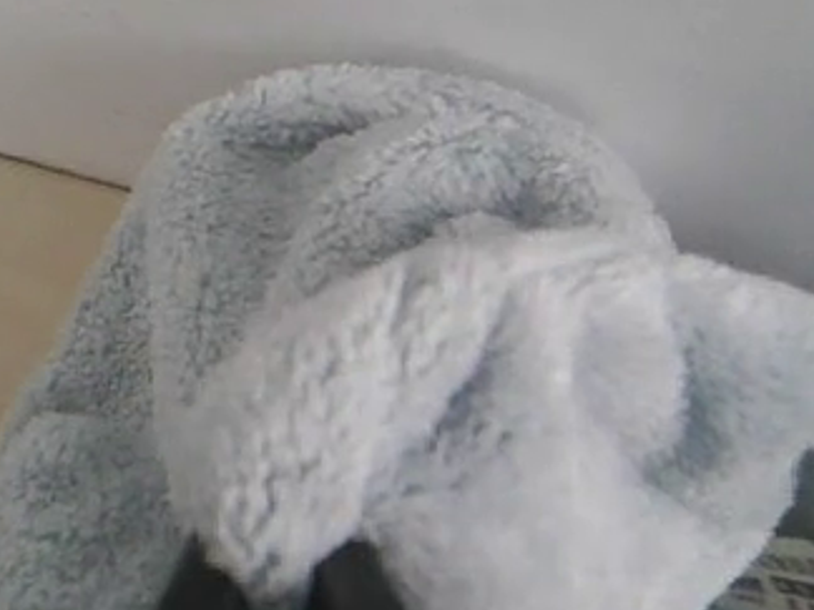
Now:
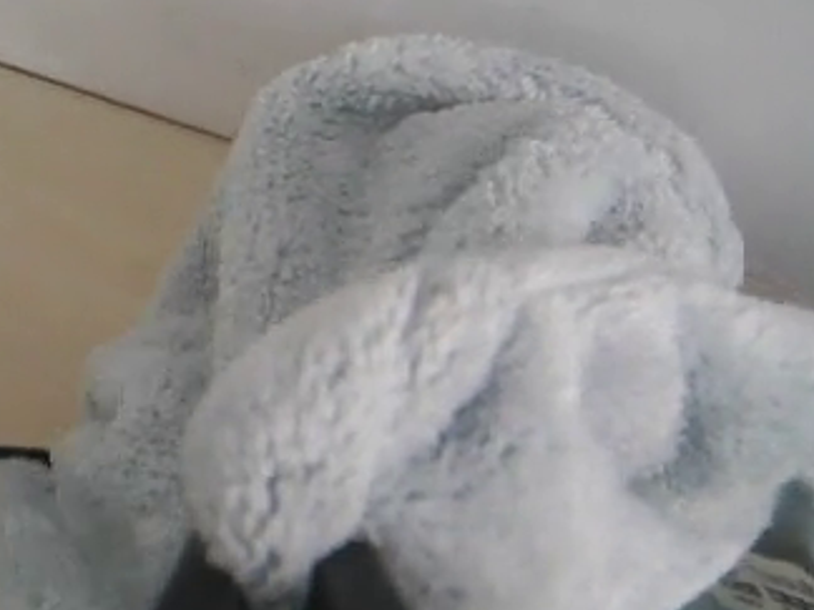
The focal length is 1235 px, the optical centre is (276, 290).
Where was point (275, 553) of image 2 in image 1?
moved
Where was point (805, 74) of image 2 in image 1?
[712, 92]
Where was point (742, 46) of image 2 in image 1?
[646, 68]
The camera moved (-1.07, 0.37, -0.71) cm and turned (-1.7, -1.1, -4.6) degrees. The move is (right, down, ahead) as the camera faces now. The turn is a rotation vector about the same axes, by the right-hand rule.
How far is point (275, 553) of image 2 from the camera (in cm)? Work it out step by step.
Match in image 1: it moved, so can't triangulate
Depth: about 10.7 cm
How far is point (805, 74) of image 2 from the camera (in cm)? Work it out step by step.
Match in image 1: (712, 92)
Lens distortion: small
With the camera's turn undone = (712, 92) rotated by (1.7, 1.1, 4.6) degrees = (757, 90)
Parallax in x = 757 - 805 = -48 px
Pixels from centre = 757 - 276 = 481 px
Depth = (focal length * move right - pixels from centre * move ahead) / parallax = (1235 * (-1.07) - 481 * (-0.71)) / (-48) = (-1321.45 - (-341.51)) / (-48) = -979.94 / (-48) = 20.4 cm
